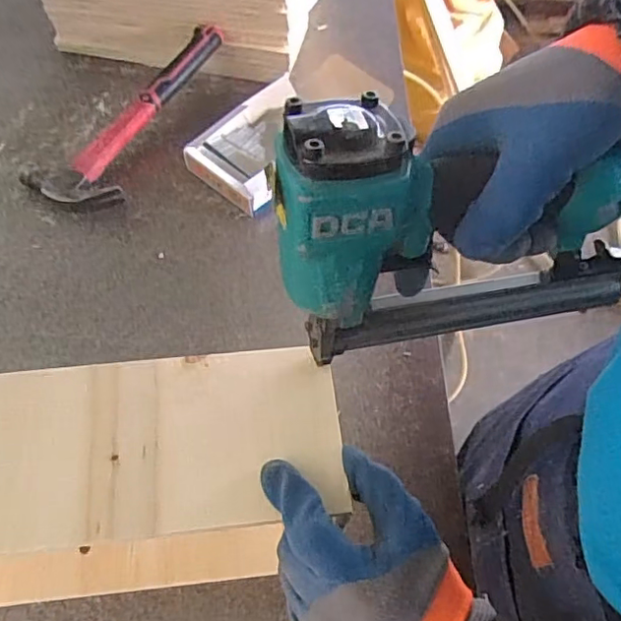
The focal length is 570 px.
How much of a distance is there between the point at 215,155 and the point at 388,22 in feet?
1.488

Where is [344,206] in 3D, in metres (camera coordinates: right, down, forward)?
(0.015, -0.045, 0.259)

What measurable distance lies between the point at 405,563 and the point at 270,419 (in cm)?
12.1

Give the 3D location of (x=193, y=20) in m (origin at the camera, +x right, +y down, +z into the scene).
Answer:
(-0.161, -0.396, 0.839)

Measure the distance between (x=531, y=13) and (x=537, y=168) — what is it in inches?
89.90

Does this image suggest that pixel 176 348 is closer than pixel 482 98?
No

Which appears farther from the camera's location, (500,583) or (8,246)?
(8,246)

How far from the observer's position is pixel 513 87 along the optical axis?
0.291 m

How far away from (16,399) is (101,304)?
11.69 inches

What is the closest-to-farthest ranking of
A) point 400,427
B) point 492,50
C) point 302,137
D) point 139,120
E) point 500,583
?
point 302,137 → point 500,583 → point 400,427 → point 139,120 → point 492,50

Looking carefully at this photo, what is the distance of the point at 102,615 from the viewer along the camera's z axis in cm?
46.7

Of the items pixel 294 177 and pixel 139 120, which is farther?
pixel 139 120

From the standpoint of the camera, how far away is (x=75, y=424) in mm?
355

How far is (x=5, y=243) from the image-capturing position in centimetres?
69.9

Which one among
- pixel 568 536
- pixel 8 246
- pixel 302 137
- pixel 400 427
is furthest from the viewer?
pixel 8 246

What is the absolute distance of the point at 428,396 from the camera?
60.0 cm

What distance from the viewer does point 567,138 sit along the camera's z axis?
0.274 m

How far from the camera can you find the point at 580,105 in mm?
270

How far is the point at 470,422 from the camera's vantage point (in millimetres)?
1417

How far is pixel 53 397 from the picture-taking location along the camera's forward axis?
364 mm

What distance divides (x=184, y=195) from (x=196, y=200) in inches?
0.68

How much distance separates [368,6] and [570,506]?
92.0 cm

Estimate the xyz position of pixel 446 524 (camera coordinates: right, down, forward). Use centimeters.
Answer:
(13.0, 20.5, 52.7)
